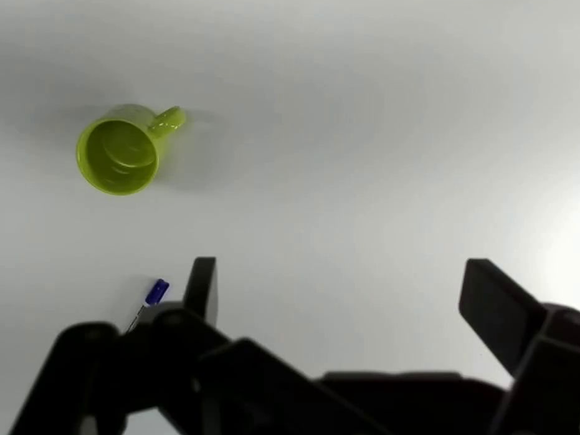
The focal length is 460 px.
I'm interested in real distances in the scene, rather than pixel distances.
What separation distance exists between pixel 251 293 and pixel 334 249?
137 mm

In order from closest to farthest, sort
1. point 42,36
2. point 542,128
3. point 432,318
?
point 42,36 → point 542,128 → point 432,318

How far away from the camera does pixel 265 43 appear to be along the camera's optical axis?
540 mm

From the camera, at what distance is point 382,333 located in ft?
2.379

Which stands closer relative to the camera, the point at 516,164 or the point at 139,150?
the point at 139,150

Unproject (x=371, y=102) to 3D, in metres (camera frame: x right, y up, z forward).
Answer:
(0.101, 0.144, 0.584)

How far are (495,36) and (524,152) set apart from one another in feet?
0.524

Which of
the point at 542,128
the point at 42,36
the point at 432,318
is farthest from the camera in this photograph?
the point at 432,318

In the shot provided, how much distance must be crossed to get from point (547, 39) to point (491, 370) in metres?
0.508

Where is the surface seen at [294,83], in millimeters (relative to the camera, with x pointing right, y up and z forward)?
(5, 164, 562)

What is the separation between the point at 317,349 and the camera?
2.371 feet

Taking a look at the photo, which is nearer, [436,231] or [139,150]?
[139,150]

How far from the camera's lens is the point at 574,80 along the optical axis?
1.991 feet

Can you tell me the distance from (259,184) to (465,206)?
0.289 meters

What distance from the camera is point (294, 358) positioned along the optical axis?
724 millimetres

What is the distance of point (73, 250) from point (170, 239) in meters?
0.134

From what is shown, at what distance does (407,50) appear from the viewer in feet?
1.854

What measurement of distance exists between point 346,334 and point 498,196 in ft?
0.976

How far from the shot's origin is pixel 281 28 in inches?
21.11

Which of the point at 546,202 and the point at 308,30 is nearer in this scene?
the point at 308,30

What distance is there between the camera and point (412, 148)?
61.5 cm

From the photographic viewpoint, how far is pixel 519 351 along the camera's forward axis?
13.4 centimetres

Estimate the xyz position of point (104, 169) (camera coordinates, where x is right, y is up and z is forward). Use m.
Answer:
(-0.219, 0.056, 0.524)
